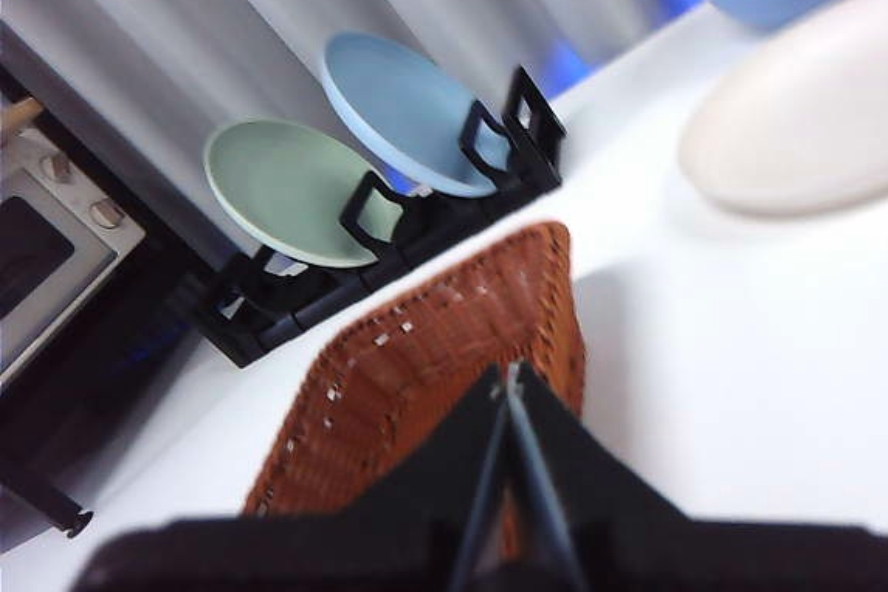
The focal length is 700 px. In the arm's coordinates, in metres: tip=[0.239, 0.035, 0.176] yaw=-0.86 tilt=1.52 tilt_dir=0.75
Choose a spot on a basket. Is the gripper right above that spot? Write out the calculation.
Basket: pixel (388, 380)
Spot straight below the gripper: below the image
Error right in the image ~ -0.171 m
Error up in the image ~ 0.281 m
Image right, in the arm's axes = (cos(yaw), sin(yaw)) = (cos(-0.86), sin(-0.86)) = (0.652, -0.758)
Image up, in the arm's axes = (-sin(yaw), cos(yaw)) = (0.758, 0.652)
Move = error right * image right + error up * image up = -0.171 * (0.652, -0.758) + 0.281 * (0.758, 0.652) = (0.102, 0.313) m
Target = tip + move = (0.239, 0.035) + (0.102, 0.313) = (0.341, 0.348) m
Distance to move = sqrt(0.102**2 + 0.313**2) = 0.329 m
Lined up (within 0.02 m)? 0.329 >= 0.02, so no
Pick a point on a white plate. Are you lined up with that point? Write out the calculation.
White plate: pixel (870, 93)
Spot straight below the gripper: below the image
Error right in the image ~ 0.172 m
Error up in the image ~ 0.313 m
Image right, in the arm's axes = (cos(yaw), sin(yaw)) = (cos(-0.86), sin(-0.86)) = (0.652, -0.758)
Image up, in the arm's axes = (-sin(yaw), cos(yaw)) = (0.758, 0.652)
Move = error right * image right + error up * image up = 0.172 * (0.652, -0.758) + 0.313 * (0.758, 0.652) = (0.349, 0.074) m
Target = tip + move = (0.239, 0.035) + (0.349, 0.074) = (0.588, 0.109) m
Distance to move = sqrt(0.349**2 + 0.074**2) = 0.357 m
Lined up (within 0.02 m)? 0.357 >= 0.02, so no
